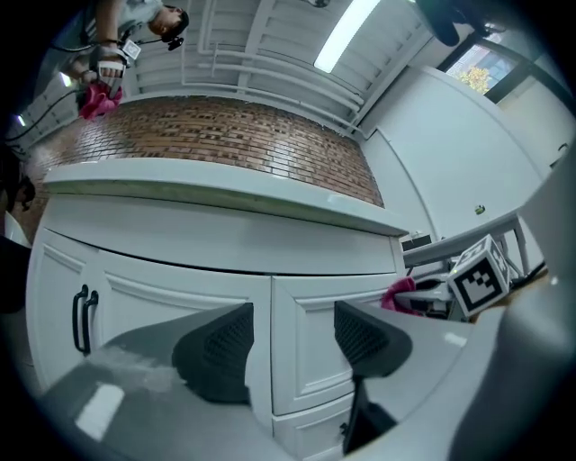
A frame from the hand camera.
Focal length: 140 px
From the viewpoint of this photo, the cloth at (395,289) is 20.5 cm away.
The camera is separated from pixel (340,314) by 8.0 cm.
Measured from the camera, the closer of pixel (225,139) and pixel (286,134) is pixel (225,139).
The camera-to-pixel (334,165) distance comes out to 118.2 cm.
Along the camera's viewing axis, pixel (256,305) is 16.0 cm out.
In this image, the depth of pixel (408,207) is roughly 101.9 cm.
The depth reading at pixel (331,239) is 23.4 cm.
